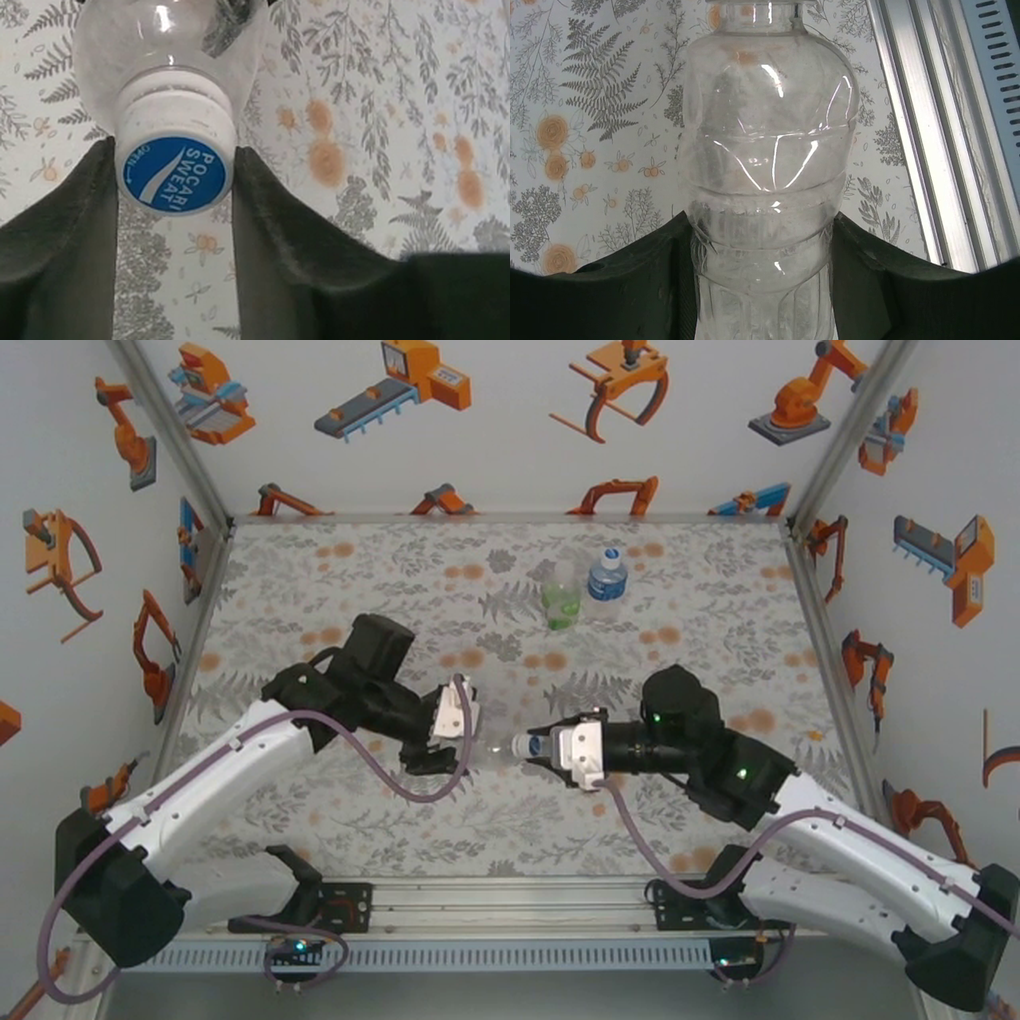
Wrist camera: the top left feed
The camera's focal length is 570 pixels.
**L/R offset to the bottle cap at x=173, y=161 from the tips, in cm?**
0.1 left

